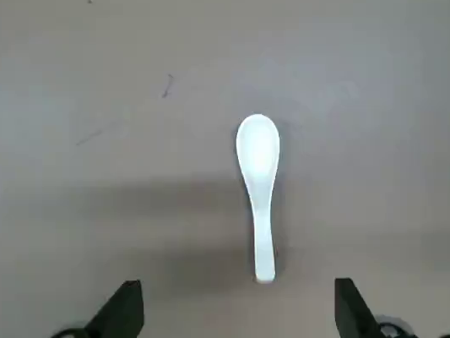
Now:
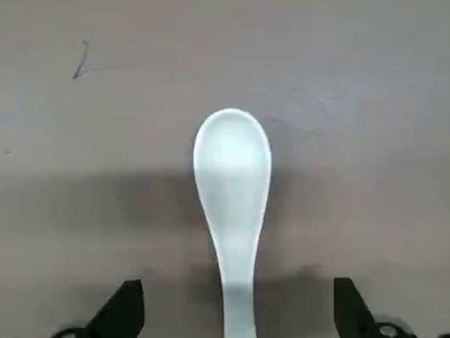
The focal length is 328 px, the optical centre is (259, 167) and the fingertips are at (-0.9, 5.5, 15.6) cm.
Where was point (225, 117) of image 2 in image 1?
[253, 121]
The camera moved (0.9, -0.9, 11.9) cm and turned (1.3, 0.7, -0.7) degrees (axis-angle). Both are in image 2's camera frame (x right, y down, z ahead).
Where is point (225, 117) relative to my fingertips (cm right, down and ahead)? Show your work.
Same point in image 1: (253, 121)
Lens distortion: small, but the parallax is too slight for a reliable depth
Estimated depth ≈ 15.5 cm
Right of the camera = (x − centre x) × depth ÷ focal length = (225 − 259) × 15.5 ÷ 328 = -1.6 cm
Down from the camera = (y − centre y) × depth ÷ focal length = (117 − 167) × 15.5 ÷ 328 = -2.4 cm
From the fingertips = (right, down, depth) − fingertips = (-1.6, -2.4, 15.5) − (-0.9, 5.5, 15.6) = (-0.7, -7.9, -0.1) cm
Would closing now pinch that exact spot? no
